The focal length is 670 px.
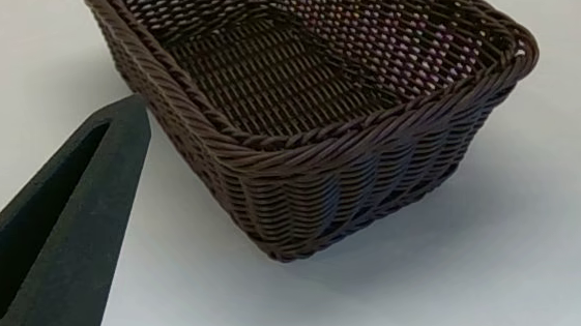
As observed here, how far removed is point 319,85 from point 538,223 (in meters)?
0.18

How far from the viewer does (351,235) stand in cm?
37.5

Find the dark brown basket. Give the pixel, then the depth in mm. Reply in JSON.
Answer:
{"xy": [299, 75], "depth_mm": 484}

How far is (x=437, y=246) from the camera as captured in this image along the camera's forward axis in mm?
359

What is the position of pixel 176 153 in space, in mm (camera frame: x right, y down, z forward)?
(-70, -6, 425)

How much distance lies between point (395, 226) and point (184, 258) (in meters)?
0.12

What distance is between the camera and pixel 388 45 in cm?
45.1

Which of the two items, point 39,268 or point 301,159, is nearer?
point 39,268

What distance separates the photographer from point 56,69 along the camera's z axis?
51.4 centimetres

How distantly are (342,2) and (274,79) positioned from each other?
75 mm

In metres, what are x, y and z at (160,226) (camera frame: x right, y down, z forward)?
(-0.072, 0.035, 0.384)

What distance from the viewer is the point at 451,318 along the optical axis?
1.066 ft

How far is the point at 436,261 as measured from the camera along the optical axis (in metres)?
0.35

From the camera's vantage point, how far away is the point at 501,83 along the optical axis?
1.083 ft

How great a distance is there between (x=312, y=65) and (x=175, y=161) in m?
0.13

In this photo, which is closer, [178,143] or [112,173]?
[112,173]

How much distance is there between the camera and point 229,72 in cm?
49.2
